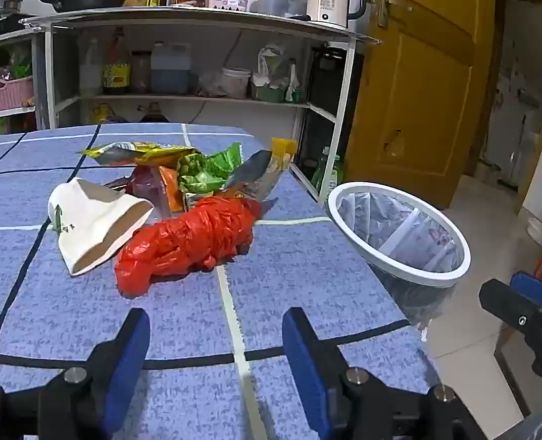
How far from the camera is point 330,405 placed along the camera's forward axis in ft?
0.228

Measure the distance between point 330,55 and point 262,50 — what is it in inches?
15.59

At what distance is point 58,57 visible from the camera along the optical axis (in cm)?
76.8

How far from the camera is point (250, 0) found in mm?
1059

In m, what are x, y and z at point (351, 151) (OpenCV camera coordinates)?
(0.340, -0.284, 1.247)

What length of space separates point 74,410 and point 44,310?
0.160 meters

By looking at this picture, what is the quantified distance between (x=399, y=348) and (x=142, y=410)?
18.1cm

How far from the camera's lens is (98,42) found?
3.064 ft

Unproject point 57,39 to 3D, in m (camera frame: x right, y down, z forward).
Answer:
(-0.667, -0.622, 0.715)

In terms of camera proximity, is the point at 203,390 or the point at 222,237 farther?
the point at 222,237

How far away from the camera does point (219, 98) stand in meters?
1.151

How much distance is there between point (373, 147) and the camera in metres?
1.267

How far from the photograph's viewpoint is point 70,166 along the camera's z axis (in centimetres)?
37.0

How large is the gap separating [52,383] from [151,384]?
10.2 centimetres

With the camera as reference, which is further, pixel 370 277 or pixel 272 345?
pixel 370 277

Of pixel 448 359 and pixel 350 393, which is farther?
pixel 448 359

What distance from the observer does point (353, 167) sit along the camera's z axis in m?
1.292

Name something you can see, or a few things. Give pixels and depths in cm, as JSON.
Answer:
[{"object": "white-rimmed bin", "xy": [401, 235], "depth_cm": 52.7}, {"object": "crushed white paper cup", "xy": [98, 225], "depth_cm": 22.4}, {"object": "wooden door", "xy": [421, 39], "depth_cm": 104.5}, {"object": "crumpled red plastic bag", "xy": [191, 235], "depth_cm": 22.1}]
